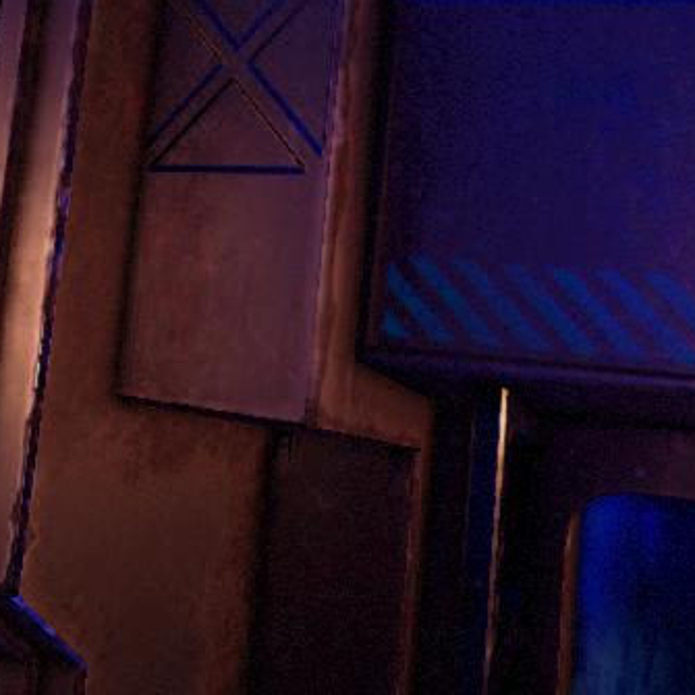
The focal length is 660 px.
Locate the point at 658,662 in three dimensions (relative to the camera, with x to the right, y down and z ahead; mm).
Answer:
(825, 811, 1798)

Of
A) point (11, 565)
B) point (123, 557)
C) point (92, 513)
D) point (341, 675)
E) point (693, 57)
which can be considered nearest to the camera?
point (693, 57)

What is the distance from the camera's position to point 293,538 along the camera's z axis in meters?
1.71

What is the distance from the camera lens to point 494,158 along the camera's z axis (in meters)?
1.04

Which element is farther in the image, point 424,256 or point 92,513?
point 92,513

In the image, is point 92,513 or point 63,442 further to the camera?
point 92,513

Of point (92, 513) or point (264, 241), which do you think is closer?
point (264, 241)

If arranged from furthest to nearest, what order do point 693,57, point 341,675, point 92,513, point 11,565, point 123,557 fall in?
point 341,675 > point 123,557 > point 92,513 > point 11,565 > point 693,57

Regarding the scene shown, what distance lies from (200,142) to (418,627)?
3.97 ft

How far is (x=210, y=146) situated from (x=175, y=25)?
23 cm

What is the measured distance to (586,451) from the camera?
1545mm

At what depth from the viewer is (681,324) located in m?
0.97

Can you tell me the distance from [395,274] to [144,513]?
0.62m

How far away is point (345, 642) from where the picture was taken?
166cm

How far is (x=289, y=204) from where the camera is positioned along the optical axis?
1032 mm

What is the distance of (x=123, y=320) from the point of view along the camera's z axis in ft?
3.89

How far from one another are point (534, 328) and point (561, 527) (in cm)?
72

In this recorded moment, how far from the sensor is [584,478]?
1552 mm

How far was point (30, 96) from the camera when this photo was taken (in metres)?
1.05

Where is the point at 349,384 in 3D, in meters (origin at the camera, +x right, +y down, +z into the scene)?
(0.01, 0.05, 1.14)

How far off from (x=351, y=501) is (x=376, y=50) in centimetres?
102

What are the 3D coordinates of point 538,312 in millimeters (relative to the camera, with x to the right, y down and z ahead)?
(310, -59, 1042)

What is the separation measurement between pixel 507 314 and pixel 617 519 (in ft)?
3.32
